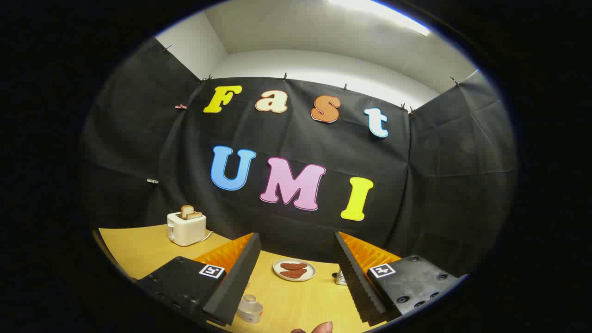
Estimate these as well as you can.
Check whether the distance from the camera to the small white plate near (x=294, y=269) is below 270 millimetres. (Y/N) N.
Which is at less depth: the point at (x=280, y=194) or the cream toaster near (x=186, y=228)? cream toaster near (x=186, y=228)
Distance of the point at (x=321, y=95) from the lens? Give it in mm. 960
Give me the depth of the point at (x=188, y=175). Give it in mm. 903
Compute the depth of the point at (x=296, y=191) in camera coordinates. Give it in mm. 852
